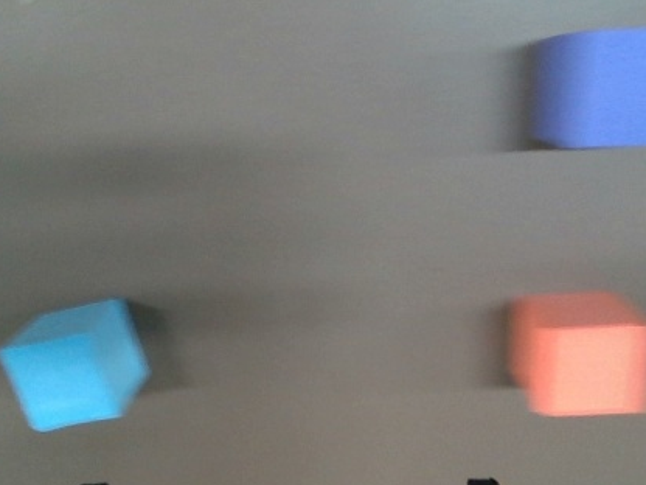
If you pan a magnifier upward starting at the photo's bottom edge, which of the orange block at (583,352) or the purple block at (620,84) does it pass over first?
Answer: The orange block
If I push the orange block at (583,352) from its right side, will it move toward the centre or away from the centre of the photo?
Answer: Toward the centre
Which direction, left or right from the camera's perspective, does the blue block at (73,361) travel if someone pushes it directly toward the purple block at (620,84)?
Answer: Right
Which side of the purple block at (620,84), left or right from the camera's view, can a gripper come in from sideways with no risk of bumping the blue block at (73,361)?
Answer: Right
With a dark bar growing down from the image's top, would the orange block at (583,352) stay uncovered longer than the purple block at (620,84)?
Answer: Yes
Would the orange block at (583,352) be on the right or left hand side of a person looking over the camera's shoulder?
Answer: Right
